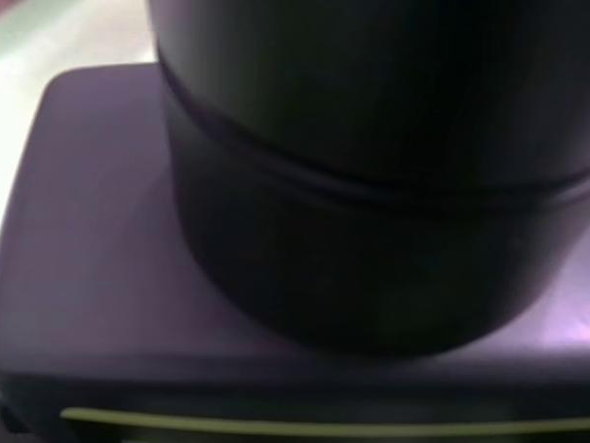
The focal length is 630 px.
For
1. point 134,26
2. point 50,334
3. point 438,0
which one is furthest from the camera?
point 134,26

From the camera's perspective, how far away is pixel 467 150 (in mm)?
51

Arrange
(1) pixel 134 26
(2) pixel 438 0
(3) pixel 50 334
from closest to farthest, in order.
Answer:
1. (2) pixel 438 0
2. (3) pixel 50 334
3. (1) pixel 134 26

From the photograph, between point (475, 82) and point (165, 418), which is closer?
point (475, 82)

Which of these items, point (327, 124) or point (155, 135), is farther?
point (155, 135)

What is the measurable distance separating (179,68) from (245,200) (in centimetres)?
1.3

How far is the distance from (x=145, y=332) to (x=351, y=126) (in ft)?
0.110

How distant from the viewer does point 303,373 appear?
6.8cm

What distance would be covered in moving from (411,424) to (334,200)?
33 mm

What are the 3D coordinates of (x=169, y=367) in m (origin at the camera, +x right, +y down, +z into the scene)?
(-0.014, 0.016, 0.067)

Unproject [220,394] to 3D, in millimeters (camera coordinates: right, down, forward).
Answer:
(-8, 19, 68)

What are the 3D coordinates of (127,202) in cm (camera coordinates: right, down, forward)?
(-2.1, -0.2, 8.0)

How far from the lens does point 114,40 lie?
0.773 ft

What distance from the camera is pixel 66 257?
0.243ft

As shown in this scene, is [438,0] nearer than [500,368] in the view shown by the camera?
Yes

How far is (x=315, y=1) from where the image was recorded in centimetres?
4.6

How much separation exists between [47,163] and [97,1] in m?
0.188

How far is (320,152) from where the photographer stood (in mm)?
54

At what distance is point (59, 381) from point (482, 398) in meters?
0.047

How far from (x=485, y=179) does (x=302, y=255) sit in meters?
0.018

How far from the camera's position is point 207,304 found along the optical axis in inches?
2.79

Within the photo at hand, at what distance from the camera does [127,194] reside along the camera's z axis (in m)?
0.080

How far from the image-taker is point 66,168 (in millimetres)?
83
